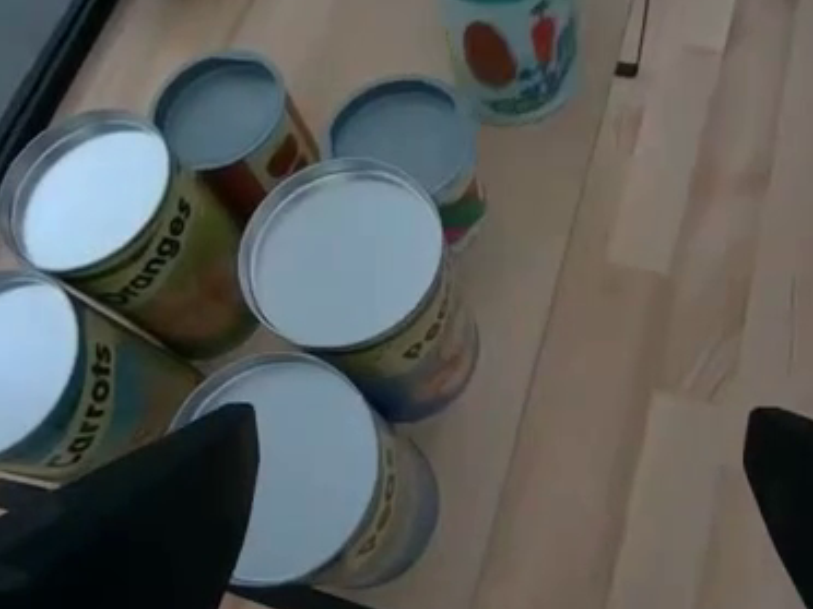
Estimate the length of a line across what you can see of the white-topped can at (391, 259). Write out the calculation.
True size ≈ 6.2 cm
Edge pixels: (318, 354), (434, 204)
Size in the image = sqrt((434 - 318)^2 + (354 - 204)^2) = 190 px
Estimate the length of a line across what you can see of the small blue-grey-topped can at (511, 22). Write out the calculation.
True size ≈ 5.7 cm
Edge pixels: (444, 22), (575, 22)
Size in the image = 575 - 444 = 131 px
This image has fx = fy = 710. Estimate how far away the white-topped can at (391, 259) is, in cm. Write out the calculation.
Depth = focal length * true size / size in the image = 710 * 6.2 / 190 = 23.2 cm
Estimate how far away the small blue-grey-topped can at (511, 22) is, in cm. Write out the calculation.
Depth = focal length * true size / size in the image = 710 * 5.7 / 131 = 30.9 cm
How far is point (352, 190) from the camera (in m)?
0.239
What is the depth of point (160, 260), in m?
0.257
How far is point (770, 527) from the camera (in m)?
0.102
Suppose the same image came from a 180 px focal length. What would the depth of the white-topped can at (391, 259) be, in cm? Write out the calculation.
Depth = focal length * true size / size in the image = 180 * 6.2 / 190 = 5.9 cm
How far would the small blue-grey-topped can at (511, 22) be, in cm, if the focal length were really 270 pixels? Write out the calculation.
Depth = focal length * true size / size in the image = 270 * 5.7 / 131 = 11.7 cm
